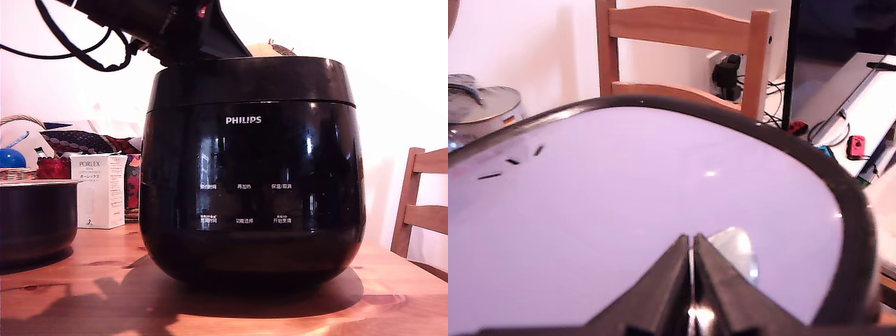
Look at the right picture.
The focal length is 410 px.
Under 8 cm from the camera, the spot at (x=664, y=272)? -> no
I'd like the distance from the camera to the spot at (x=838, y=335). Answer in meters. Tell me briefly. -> Seen from the camera, the spot at (x=838, y=335) lies at a depth of 0.056 m.
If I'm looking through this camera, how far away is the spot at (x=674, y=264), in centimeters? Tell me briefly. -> From where the picture was taken, the spot at (x=674, y=264) is about 10.9 cm away.
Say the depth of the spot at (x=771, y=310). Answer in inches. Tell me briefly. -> Seen from the camera, the spot at (x=771, y=310) lies at a depth of 3.3 in.
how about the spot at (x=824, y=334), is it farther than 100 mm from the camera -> no
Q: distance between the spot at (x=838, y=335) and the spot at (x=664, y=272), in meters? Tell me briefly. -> The real-world distance between the spot at (x=838, y=335) and the spot at (x=664, y=272) is approximately 0.054 m.
